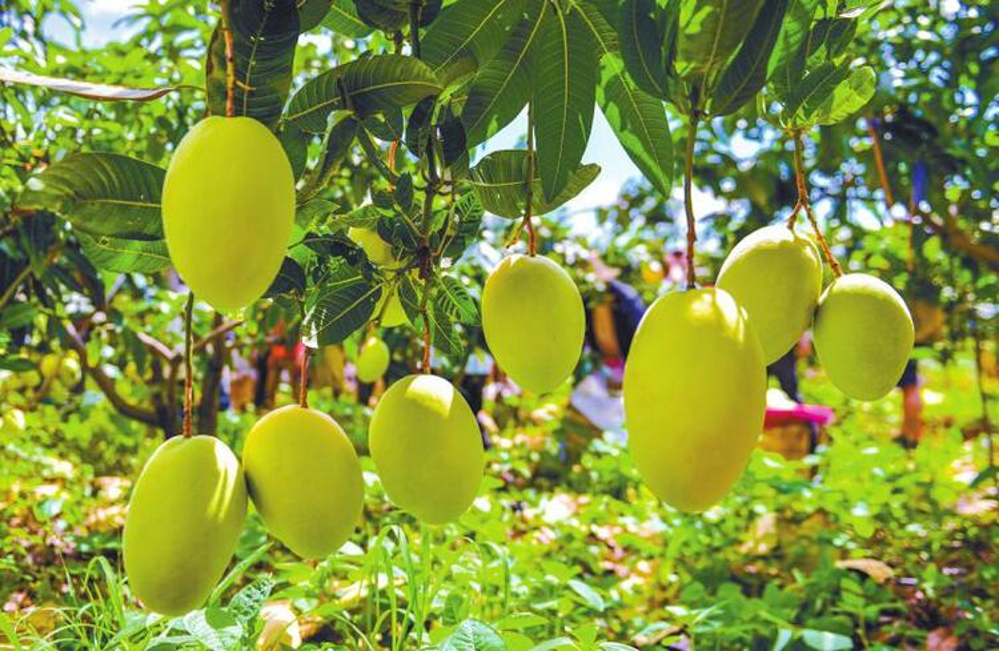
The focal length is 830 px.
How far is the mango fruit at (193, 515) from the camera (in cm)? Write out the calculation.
Edges: (209, 435), (160, 614)
Physical span ≈ 10.3 cm
Span in pixels = √((209 - 160)² + (614 - 435)²) = 186 px
Depth = focal length × physical span / span in pixels = 830 × 10.3 / 186 = 46.0 cm
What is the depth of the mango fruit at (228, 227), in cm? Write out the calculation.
Edges: (228, 116), (228, 313)
Physical span ≈ 8.5 cm
Span in pixels = 313 - 116 = 197 px
Depth = focal length × physical span / span in pixels = 830 × 8.5 / 197 = 35.8 cm
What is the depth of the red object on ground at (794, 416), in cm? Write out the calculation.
Edges: (764, 415), (834, 414)
Physical span ≈ 25.4 cm
Span in pixels = √((834 - 764)² + (415 - 414)²) = 70 px
Depth = focal length × physical span / span in pixels = 830 × 25.4 / 70 = 301.2 cm
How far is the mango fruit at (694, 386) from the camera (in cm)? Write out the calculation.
Edges: (694, 288), (694, 512)
Physical span ≈ 10.5 cm
Span in pixels = 512 - 288 = 224 px
Depth = focal length × physical span / span in pixels = 830 × 10.5 / 224 = 38.9 cm
